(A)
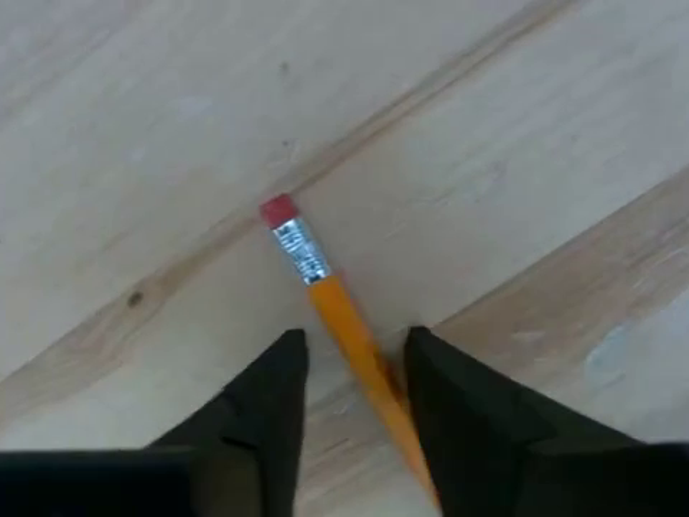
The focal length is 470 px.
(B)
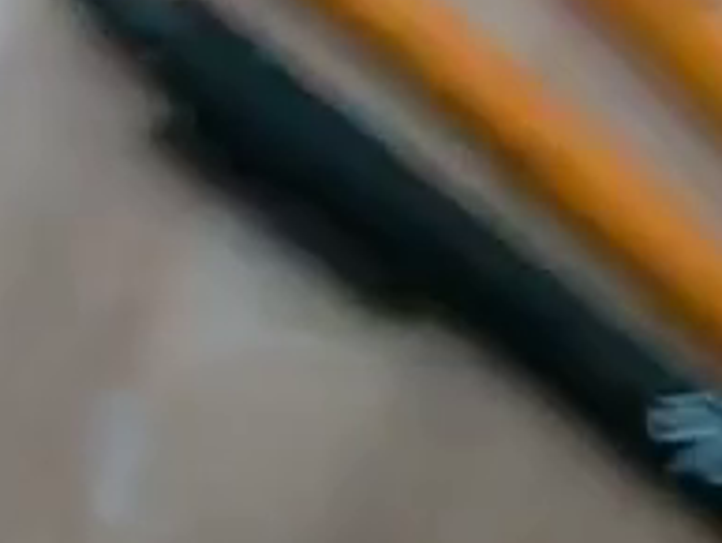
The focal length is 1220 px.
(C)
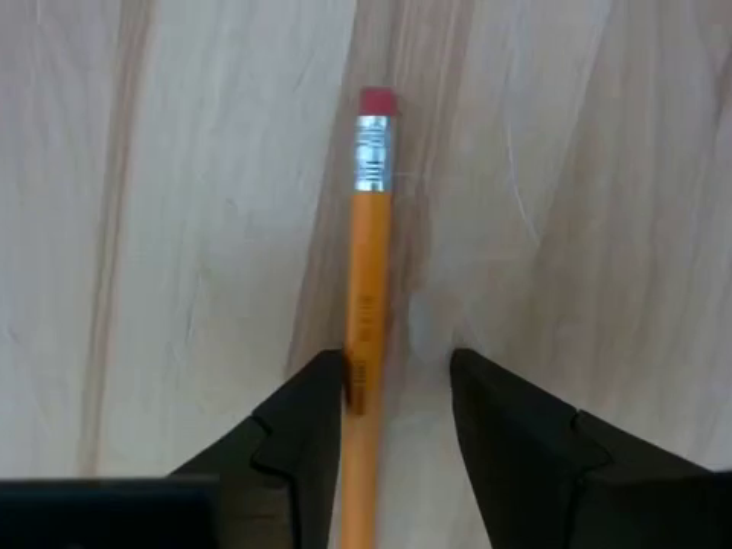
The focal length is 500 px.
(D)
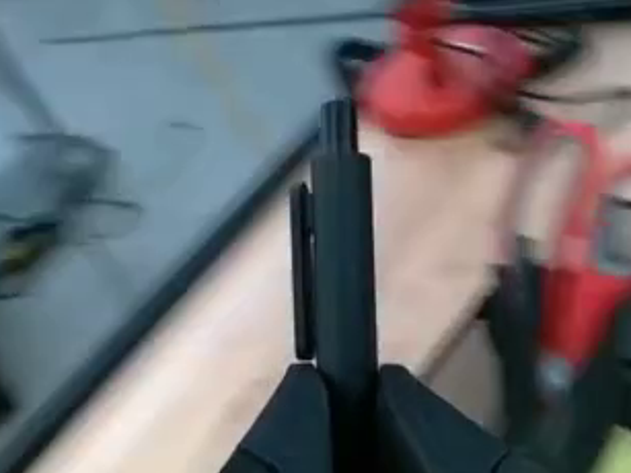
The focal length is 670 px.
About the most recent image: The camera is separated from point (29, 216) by 2.669m.
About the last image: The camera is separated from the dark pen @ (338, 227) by 0.104m.
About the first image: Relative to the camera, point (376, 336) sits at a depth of 0.089m.
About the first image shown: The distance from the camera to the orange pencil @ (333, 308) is 0.087m.
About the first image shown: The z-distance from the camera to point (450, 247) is 0.086m.
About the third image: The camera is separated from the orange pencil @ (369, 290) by 0.098m.
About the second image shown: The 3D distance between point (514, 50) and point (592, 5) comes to 0.009m.
